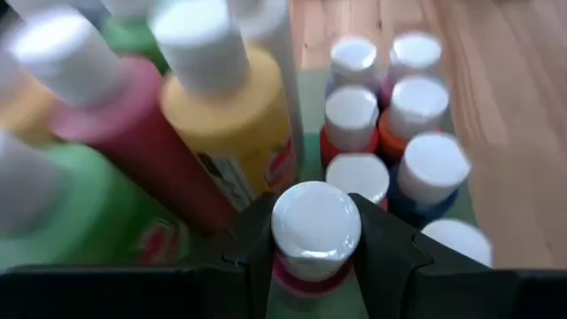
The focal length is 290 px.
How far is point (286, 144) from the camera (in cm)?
13.4
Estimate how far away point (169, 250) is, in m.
0.13
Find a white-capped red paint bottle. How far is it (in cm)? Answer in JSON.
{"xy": [316, 232], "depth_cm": 8.5}
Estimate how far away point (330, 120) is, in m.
0.14
